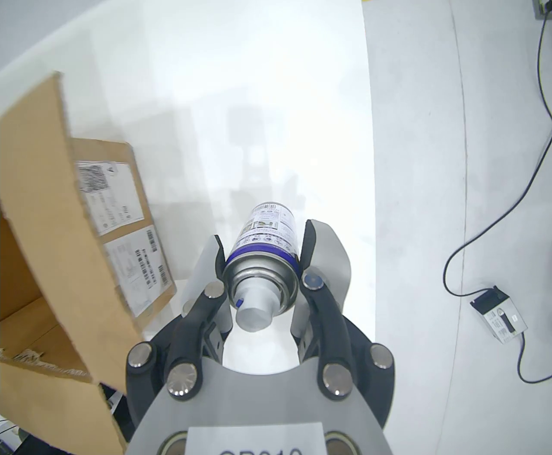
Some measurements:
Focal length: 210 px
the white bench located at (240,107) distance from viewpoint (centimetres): 24.5
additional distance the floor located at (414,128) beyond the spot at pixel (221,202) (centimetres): 45.7
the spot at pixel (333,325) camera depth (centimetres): 7.2
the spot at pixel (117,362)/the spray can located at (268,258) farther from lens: spot at pixel (117,362)
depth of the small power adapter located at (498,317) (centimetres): 75.5
